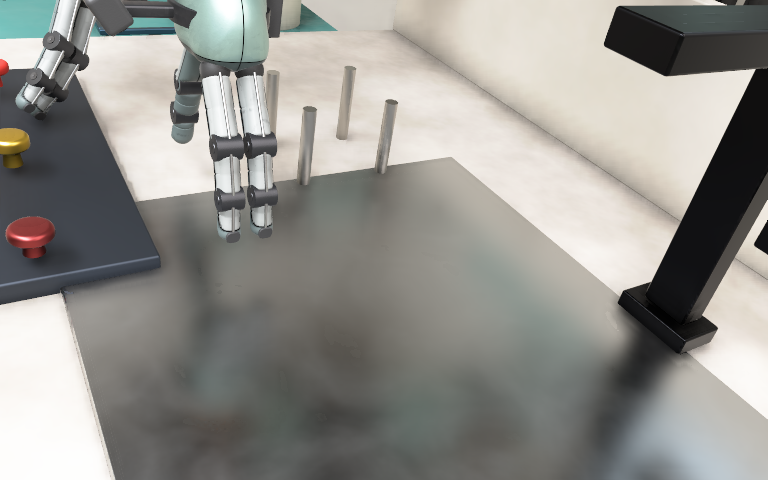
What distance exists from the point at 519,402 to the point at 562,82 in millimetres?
448

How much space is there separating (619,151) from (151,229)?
18.58 inches

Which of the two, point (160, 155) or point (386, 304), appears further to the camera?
point (160, 155)

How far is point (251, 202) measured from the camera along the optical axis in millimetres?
439

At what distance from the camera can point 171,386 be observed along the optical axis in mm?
372

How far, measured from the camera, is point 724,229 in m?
0.428

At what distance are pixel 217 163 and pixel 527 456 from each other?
0.260 meters

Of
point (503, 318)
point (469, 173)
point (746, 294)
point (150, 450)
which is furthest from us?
point (469, 173)

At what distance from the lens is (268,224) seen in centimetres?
44.7

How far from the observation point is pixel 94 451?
0.336m

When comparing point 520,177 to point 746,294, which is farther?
point 520,177

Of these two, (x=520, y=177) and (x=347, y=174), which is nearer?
(x=347, y=174)

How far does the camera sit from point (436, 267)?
506 mm

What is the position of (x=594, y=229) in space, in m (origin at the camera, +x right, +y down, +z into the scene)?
(0.194, -0.010, 0.601)

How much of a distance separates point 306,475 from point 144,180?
32.0cm

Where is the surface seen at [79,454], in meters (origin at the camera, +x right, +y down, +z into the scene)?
(-0.156, 0.110, 0.334)

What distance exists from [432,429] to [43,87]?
432mm

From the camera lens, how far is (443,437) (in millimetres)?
372

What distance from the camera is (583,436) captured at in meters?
0.388

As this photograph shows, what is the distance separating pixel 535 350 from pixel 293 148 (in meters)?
0.321

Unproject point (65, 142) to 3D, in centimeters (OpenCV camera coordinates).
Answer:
(-27.1, -8.3, 55.5)

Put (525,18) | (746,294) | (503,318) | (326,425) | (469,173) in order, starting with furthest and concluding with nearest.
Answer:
1. (525,18)
2. (469,173)
3. (746,294)
4. (503,318)
5. (326,425)

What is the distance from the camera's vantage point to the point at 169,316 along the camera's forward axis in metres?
0.418
